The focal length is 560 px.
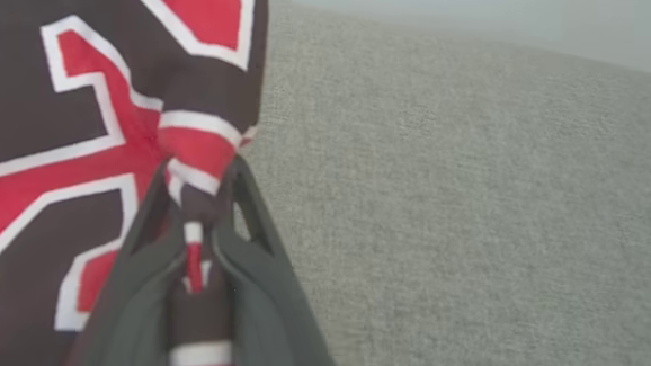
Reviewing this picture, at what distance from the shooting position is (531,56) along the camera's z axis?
320mm

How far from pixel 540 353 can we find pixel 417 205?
0.060 m

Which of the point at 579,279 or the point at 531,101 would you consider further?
the point at 531,101

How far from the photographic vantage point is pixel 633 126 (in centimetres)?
29.7

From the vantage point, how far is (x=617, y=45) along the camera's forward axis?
0.470 meters

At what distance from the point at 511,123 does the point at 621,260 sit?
72 mm

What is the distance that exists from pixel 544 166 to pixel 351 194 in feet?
0.309

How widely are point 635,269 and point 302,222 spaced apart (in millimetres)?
128

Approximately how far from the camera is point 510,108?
272mm

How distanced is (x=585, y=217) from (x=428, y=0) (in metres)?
0.249

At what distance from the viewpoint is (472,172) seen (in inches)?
9.16

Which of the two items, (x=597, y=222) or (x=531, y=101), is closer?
(x=597, y=222)

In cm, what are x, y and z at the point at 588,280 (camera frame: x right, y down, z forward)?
(9.2, 3.4, 21.6)

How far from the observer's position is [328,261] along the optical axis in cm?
18.3

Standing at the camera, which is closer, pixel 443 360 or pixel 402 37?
pixel 443 360

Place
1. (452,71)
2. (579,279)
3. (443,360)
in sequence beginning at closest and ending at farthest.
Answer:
(443,360)
(579,279)
(452,71)

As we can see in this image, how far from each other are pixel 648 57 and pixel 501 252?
0.354 metres

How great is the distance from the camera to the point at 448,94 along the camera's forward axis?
26.5cm

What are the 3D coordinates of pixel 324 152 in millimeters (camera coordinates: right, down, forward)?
(-1, -12, 214)

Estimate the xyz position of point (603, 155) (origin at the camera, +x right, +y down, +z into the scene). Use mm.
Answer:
(122, -13, 269)

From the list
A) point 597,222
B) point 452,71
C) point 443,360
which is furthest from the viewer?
point 452,71

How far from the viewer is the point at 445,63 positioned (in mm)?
283

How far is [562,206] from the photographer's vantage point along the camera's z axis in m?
0.236
